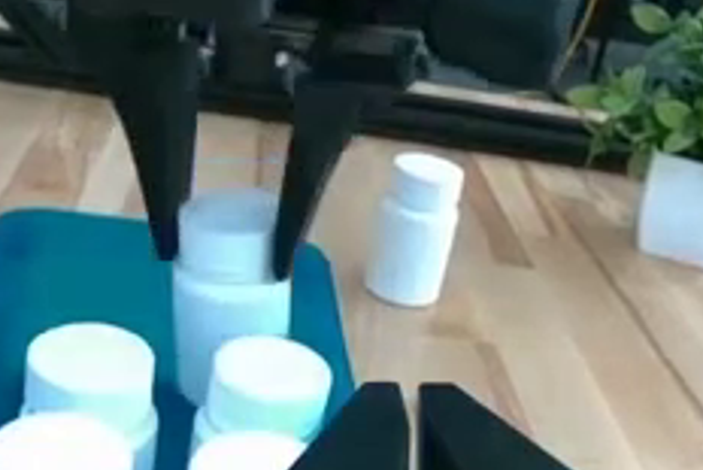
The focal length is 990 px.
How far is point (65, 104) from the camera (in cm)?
68.0
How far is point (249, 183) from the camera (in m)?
0.613
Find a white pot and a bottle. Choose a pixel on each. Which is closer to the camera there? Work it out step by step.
White pot: pixel (695, 207), depth ≈ 59.1 cm
Bottle: pixel (425, 183), depth ≈ 47.7 cm
Depths: 47.7 < 59.1
Closer: bottle
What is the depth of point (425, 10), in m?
0.279
